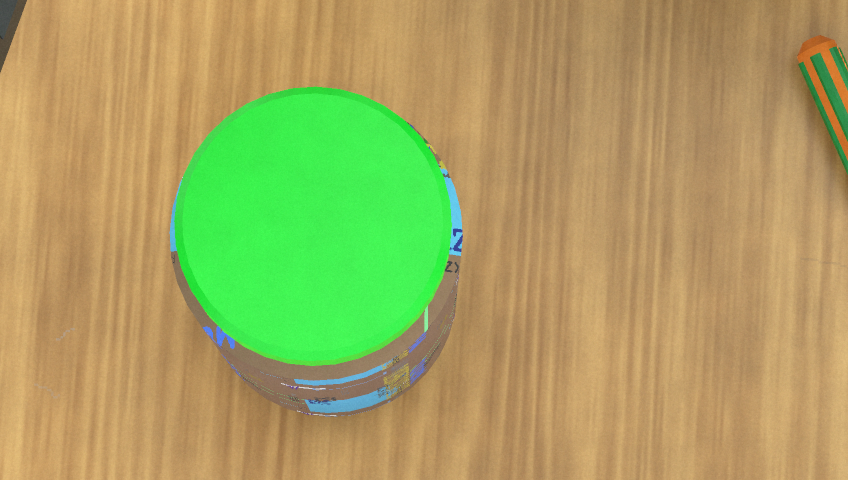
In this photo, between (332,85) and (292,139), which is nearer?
(292,139)

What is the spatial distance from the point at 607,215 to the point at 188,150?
0.117 meters

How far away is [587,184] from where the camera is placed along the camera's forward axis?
73.2cm

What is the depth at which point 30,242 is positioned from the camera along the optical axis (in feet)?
2.394

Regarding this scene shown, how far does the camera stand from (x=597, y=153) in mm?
733

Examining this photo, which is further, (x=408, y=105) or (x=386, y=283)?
(x=408, y=105)

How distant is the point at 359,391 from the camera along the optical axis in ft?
2.151

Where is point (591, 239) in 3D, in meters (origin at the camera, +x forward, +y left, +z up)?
(0.730, -0.046, 0.000)

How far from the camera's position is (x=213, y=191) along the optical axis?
1.965 ft

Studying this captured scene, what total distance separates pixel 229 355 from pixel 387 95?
0.132m

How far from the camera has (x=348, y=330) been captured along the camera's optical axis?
594 mm

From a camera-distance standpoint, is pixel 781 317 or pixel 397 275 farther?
pixel 781 317

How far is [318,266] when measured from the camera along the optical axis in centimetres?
59.6

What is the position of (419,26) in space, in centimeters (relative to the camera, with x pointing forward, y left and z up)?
(73.9, 0.1, 5.9)

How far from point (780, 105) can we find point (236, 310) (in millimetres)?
206

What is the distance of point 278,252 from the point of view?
23.50 inches
